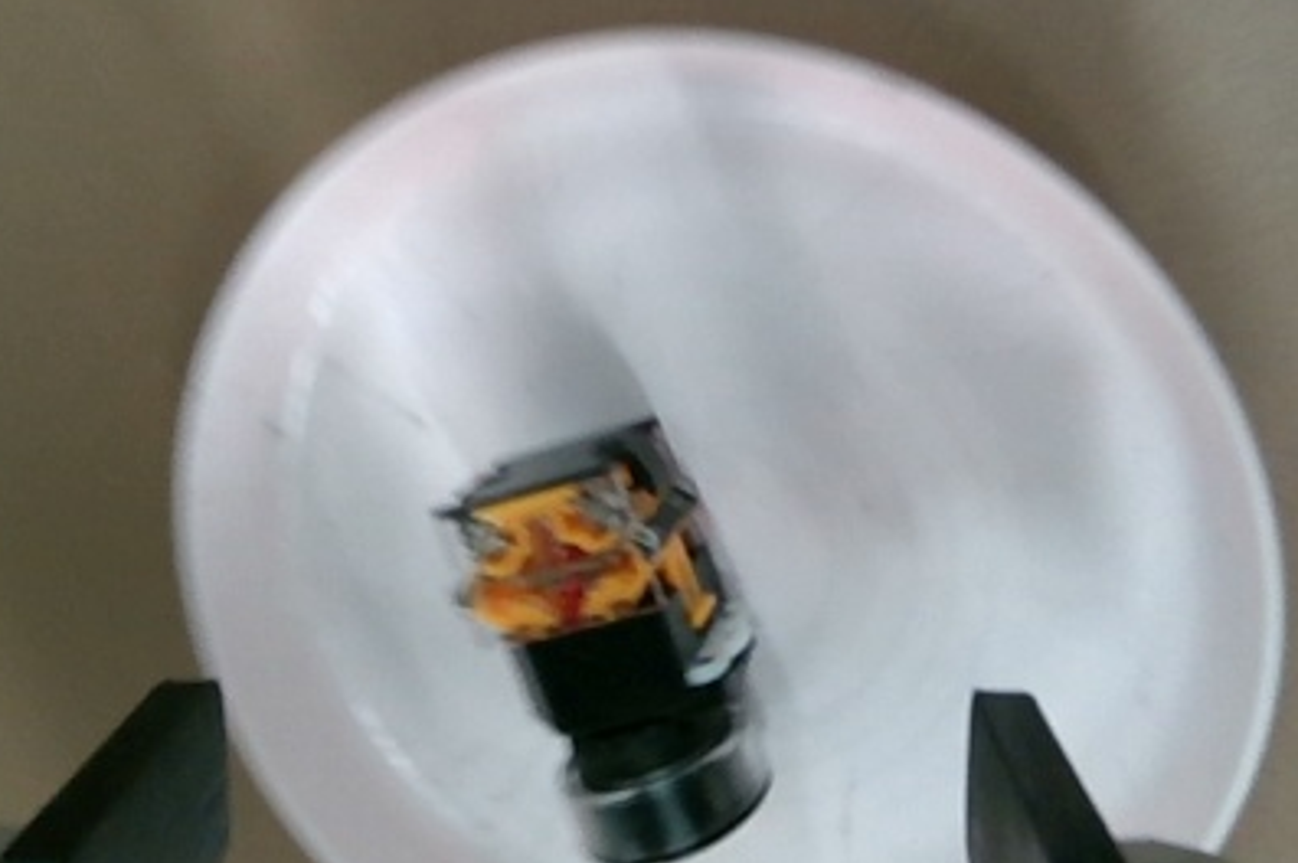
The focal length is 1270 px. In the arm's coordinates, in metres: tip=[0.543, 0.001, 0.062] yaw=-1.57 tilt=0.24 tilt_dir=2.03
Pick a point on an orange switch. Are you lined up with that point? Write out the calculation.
Orange switch: at (609, 632)
Where the gripper would land: (659, 615)
Offset right in the image ≈ -0.007 m
Offset up in the image ≈ -0.003 m
Image right, in the arm's axes = (cos(yaw), sin(yaw)) = (cos(-1.57), sin(-1.57)) = (0.001, -1.000)
Image up, in the arm's axes = (-sin(yaw), cos(yaw)) = (1.000, 0.001)
Move = offset right × image right + offset up × image up = -0.007 × (0.001, -1.000) + (-0.003) × (1.000, 0.001) = (-0.003, 0.007) m
New position = tip + move = (0.543, 0.001) + (-0.003, 0.007) = (0.540, 0.008) m
Distance to move = √((-0.003)² + 0.007²) = 0.008 m
Lined up (within 0.02 m)? 0.008 < 0.02, so yes
